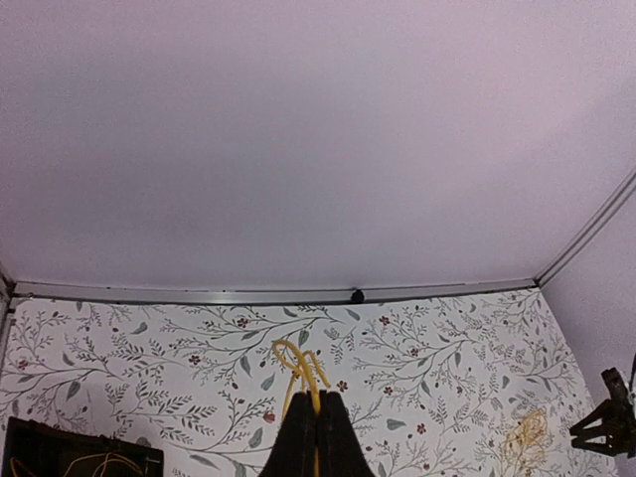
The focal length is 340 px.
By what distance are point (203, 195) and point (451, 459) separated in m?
0.515

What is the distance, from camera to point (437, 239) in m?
0.538

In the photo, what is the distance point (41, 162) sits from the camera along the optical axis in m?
0.283

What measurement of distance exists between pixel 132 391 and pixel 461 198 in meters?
0.533

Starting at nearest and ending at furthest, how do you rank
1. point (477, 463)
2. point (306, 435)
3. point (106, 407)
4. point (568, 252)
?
point (306, 435) → point (106, 407) → point (477, 463) → point (568, 252)

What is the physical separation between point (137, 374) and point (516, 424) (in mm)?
623

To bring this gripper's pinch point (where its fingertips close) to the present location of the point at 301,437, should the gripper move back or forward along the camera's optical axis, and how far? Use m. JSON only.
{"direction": "back", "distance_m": 0.026}

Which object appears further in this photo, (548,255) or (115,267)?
(548,255)

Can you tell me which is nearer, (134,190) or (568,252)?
(134,190)

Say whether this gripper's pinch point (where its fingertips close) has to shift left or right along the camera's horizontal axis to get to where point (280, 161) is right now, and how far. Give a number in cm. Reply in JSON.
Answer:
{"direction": "left", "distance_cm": 3.7}

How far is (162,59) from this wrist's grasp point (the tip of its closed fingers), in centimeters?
28.9

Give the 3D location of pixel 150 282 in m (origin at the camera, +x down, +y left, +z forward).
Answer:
(0.075, 0.254, 0.479)

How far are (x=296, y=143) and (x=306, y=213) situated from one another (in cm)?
10.8

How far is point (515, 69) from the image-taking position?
1.025ft

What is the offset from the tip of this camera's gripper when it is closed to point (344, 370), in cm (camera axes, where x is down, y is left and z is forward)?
(15.1, -4.4, 38.3)

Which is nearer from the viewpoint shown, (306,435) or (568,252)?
(306,435)

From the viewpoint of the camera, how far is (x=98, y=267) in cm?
42.8

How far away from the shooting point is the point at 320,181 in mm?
395

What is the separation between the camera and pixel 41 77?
0.220m

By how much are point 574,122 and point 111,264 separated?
71.8cm

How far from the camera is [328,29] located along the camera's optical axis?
26.1 cm

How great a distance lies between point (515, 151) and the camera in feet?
1.356

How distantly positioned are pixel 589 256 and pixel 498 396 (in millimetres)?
446

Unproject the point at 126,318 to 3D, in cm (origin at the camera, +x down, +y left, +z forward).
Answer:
(12.3, 27.3, 43.0)

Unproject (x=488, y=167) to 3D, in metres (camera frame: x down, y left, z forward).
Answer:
(-0.093, -0.244, 0.428)

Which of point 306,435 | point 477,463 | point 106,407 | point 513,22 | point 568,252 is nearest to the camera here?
point 306,435

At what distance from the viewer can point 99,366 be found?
1.219ft
